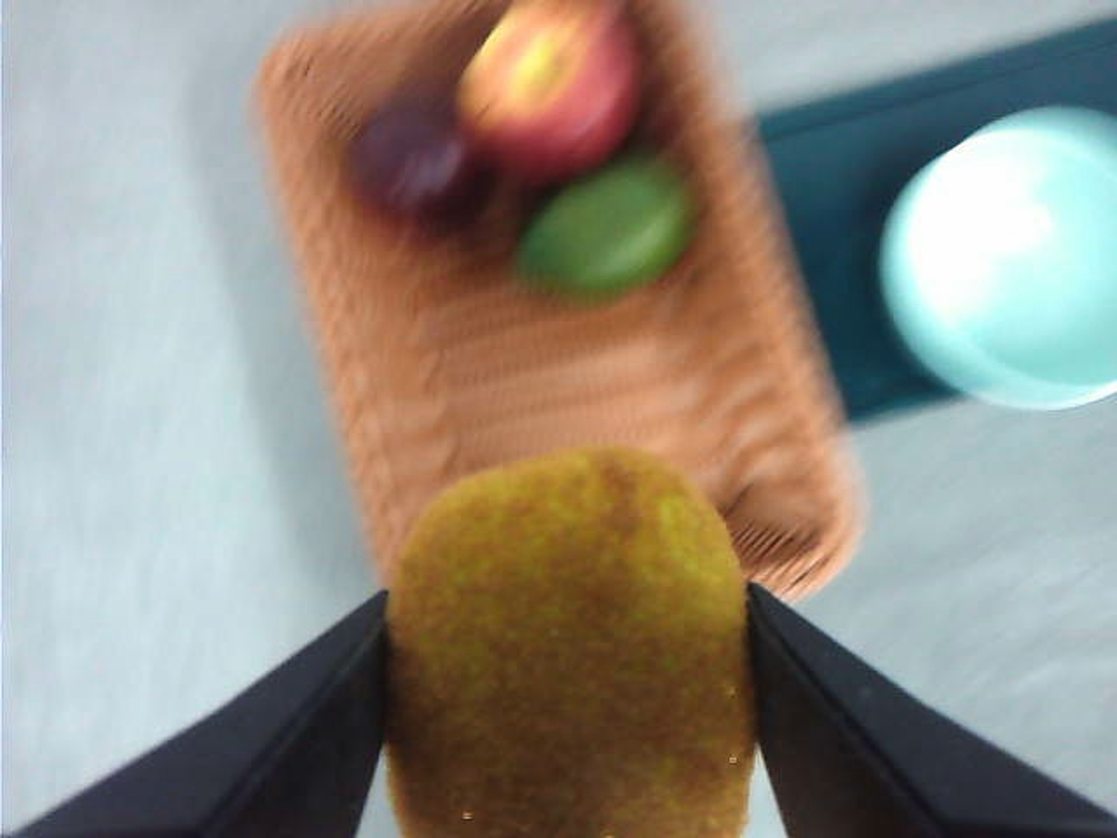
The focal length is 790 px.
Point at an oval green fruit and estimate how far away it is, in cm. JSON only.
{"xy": [611, 234], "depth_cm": 33.3}
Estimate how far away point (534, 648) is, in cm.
10.0
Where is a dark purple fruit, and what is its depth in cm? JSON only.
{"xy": [416, 166], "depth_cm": 33.4}
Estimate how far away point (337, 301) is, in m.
0.34
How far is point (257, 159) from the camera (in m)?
0.41
